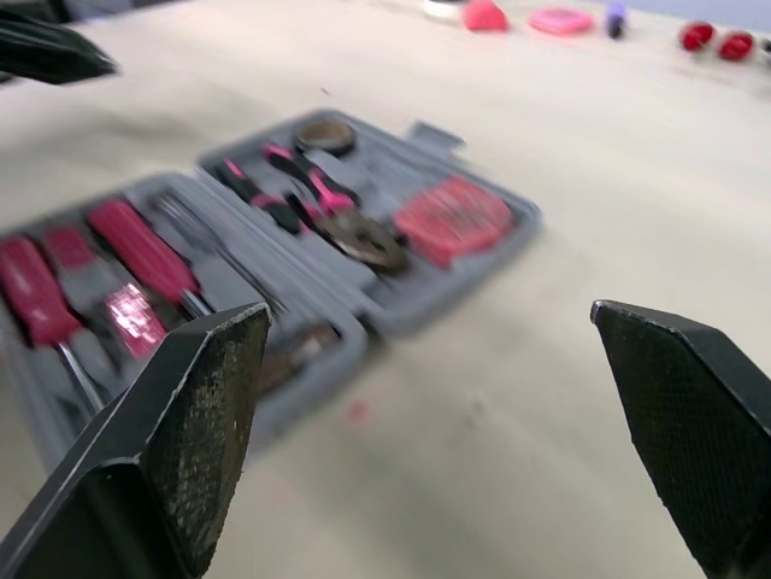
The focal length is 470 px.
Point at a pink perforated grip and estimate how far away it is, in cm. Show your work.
Position in the image: (151, 259)
Endpoints: (128, 266), (159, 238)
Apparent span = sqrt((159 - 128)^2 + (266 - 238)^2) = 42 px
Real span ≈ 2.1 cm
Depth = focal length * real span / apparent span = 470 * 2.1 / 42 = 23.5 cm
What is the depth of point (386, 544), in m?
0.156
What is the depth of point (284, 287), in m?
0.226
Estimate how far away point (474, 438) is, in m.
0.184
